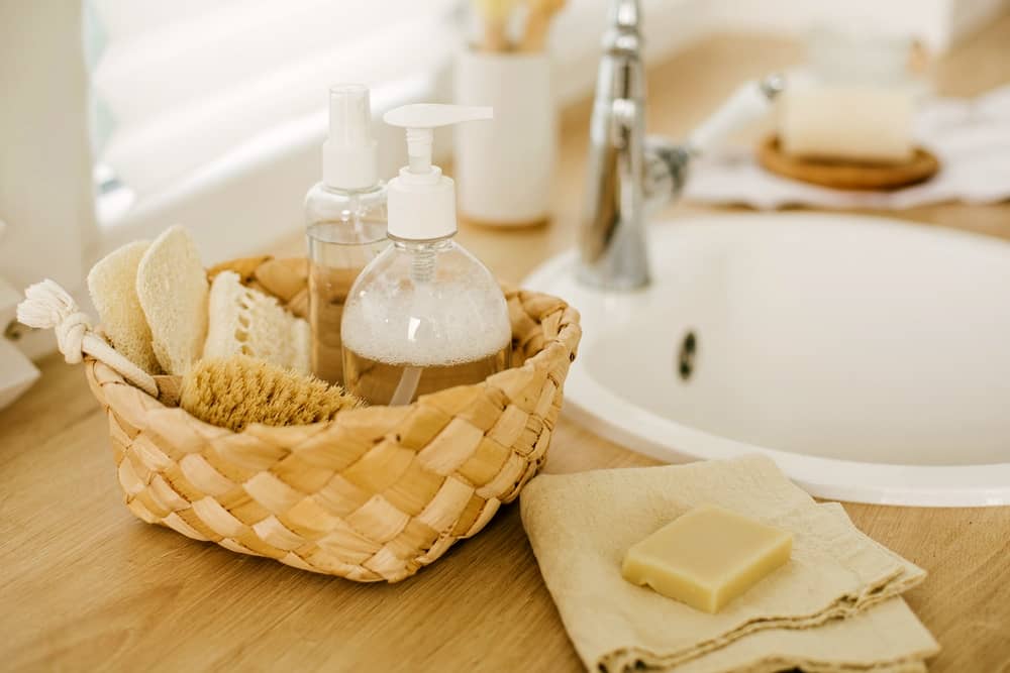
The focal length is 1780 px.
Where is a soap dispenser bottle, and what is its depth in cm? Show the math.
Location: (423, 286)
Endpoints: (415, 399), (433, 104)
Size in pixels = sqrt((433 - 415)^2 + (399 - 104)^2) = 296 px
True size ≈ 13.6 cm
Distance from the camera = focal length * true size / size in pixels = 1780 * 13.6 / 296 = 81.8 cm
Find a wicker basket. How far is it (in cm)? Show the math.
Location: (348, 459)
Endpoints: (122, 487), (550, 427)
Size in pixels = sqrt((550 - 122)^2 + (487 - 427)^2) = 432 px
True size ≈ 19.1 cm
Distance from the camera = focal length * true size / size in pixels = 1780 * 19.1 / 432 = 78.7 cm
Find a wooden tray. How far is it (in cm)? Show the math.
Location: (848, 170)
Endpoints: (758, 161), (935, 174)
Size in pixels = sqrt((935 - 758)^2 + (174 - 161)^2) = 177 px
True size ≈ 13.6 cm
Distance from the camera = focal length * true size / size in pixels = 1780 * 13.6 / 177 = 136.8 cm
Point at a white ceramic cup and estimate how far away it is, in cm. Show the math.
Location: (506, 140)
Endpoints: (506, 53), (506, 225)
Size in pixels = 225 - 53 = 172 px
True size ≈ 12.2 cm
Distance from the camera = focal length * true size / size in pixels = 1780 * 12.2 / 172 = 126.3 cm
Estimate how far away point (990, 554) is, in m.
0.85
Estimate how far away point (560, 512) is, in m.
0.84
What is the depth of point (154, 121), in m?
1.14
